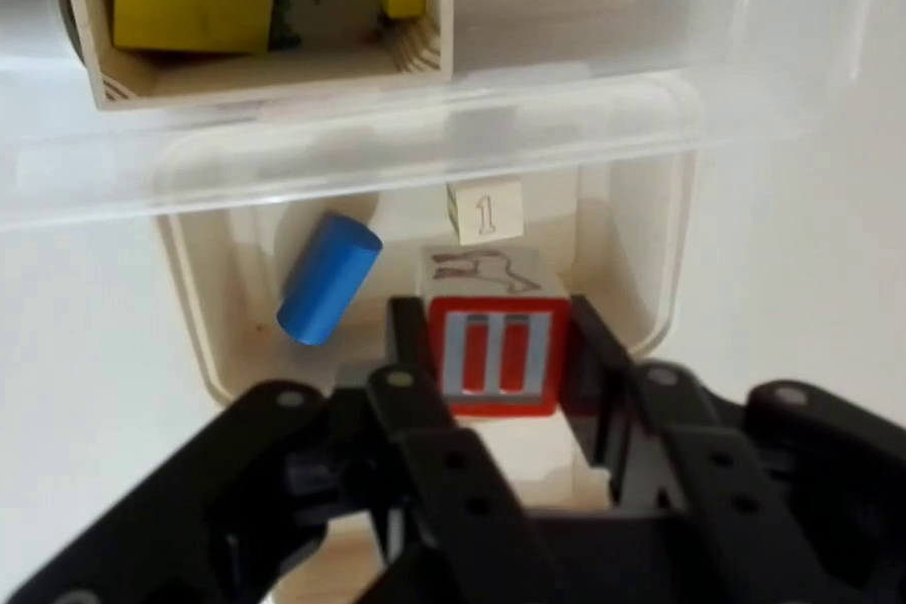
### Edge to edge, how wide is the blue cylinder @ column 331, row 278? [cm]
~3.8 centimetres.

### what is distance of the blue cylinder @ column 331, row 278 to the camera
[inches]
~14.6 inches.

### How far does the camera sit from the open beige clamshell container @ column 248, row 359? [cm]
~39.1 centimetres.

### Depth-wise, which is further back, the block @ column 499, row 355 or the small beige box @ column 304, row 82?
The small beige box.

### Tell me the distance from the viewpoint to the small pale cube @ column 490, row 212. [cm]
~38.4 centimetres.

